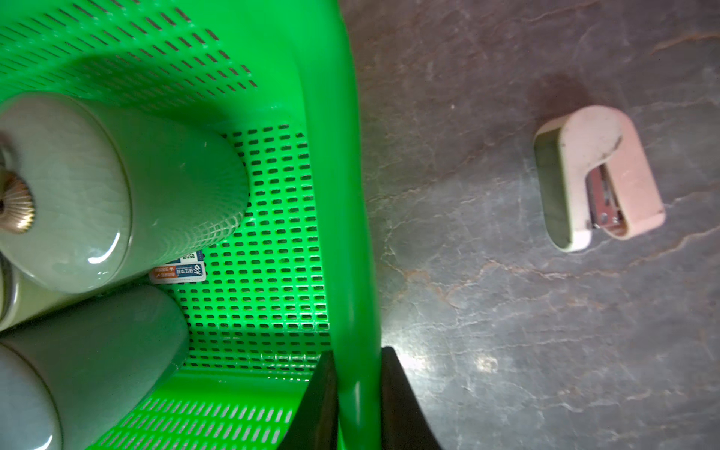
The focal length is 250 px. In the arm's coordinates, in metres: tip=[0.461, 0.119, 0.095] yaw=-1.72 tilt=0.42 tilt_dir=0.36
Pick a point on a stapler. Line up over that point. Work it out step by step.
Stapler: at (598, 189)
Spot straight below the gripper: (357, 365)
Offset right in the image: about 0.109 m
Offset up in the image: about 0.063 m
Image right, in the arm's axes = (cos(yaw), sin(yaw)) = (cos(-1.72), sin(-1.72)) = (-0.149, -0.989)
Image up, in the arm's axes = (-sin(yaw), cos(yaw)) = (0.989, -0.149)
Move = offset right * image right + offset up * image up = 0.109 * (-0.149, -0.989) + 0.063 * (0.989, -0.149) = (0.046, -0.117) m
Goal = tip + move = (0.461, 0.119) + (0.046, -0.117) = (0.507, 0.002) m
Distance to move = sqrt(0.046^2 + (-0.117)^2) = 0.126 m
Lined up already (within 0.02 m)? 0.126 >= 0.02, so no
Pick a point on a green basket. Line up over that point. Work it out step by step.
Green basket: at (243, 69)
Spot straight below the gripper: (357, 365)
Offset right in the image: about -0.066 m
Offset up in the image: about 0.117 m
Image right, in the arm's axes = (cos(yaw), sin(yaw)) = (cos(-1.72), sin(-1.72)) = (-0.149, -0.989)
Image up, in the arm's axes = (-sin(yaw), cos(yaw)) = (0.989, -0.149)
Move = offset right * image right + offset up * image up = -0.066 * (-0.149, -0.989) + 0.117 * (0.989, -0.149) = (0.126, 0.048) m
Goal = tip + move = (0.461, 0.119) + (0.126, 0.048) = (0.587, 0.167) m
Distance to move = sqrt(0.126^2 + 0.048^2) = 0.135 m
Lined up already (within 0.02 m)? 0.135 >= 0.02, so no
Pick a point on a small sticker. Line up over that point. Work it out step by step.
Small sticker: at (183, 269)
Spot straight below the gripper: (357, 365)
Offset right in the image: about -0.151 m
Offset up in the image: about 0.005 m
Image right, in the arm's axes = (cos(yaw), sin(yaw)) = (cos(-1.72), sin(-1.72)) = (-0.149, -0.989)
Image up, in the arm's axes = (-sin(yaw), cos(yaw)) = (0.989, -0.149)
Move = offset right * image right + offset up * image up = -0.151 * (-0.149, -0.989) + 0.005 * (0.989, -0.149) = (0.027, 0.149) m
Goal = tip + move = (0.461, 0.119) + (0.027, 0.149) = (0.488, 0.268) m
Distance to move = sqrt(0.027^2 + 0.149^2) = 0.151 m
Lined up already (within 0.02 m)? 0.151 >= 0.02, so no
